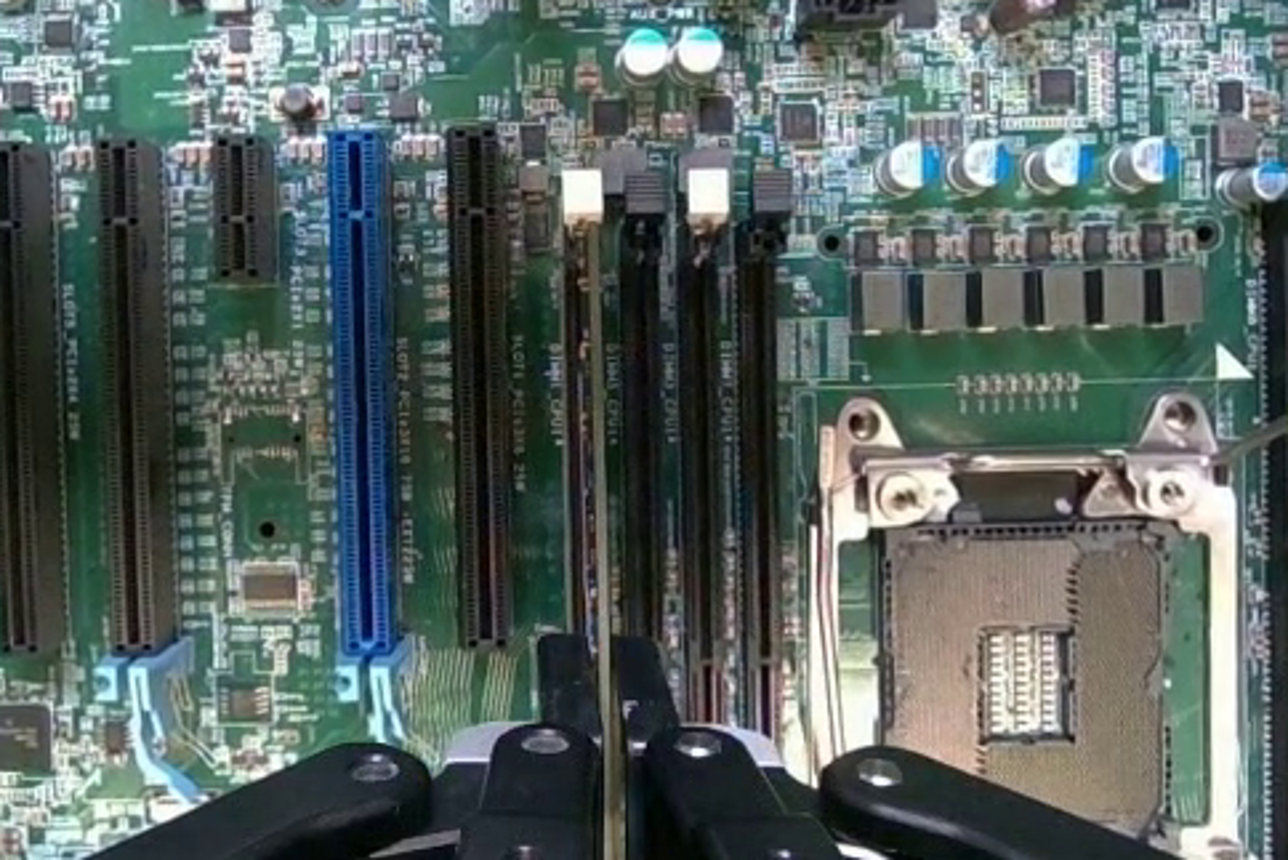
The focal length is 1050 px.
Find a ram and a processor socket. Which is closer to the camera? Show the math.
Ram: at (605, 685), depth ≈ 14.2 cm
Processor socket: at (1020, 656), depth ≈ 18.6 cm
Compare the depths: 14.2 < 18.6
Closer: ram
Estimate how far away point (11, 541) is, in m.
0.183
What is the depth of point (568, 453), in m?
0.187
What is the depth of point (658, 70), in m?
0.179
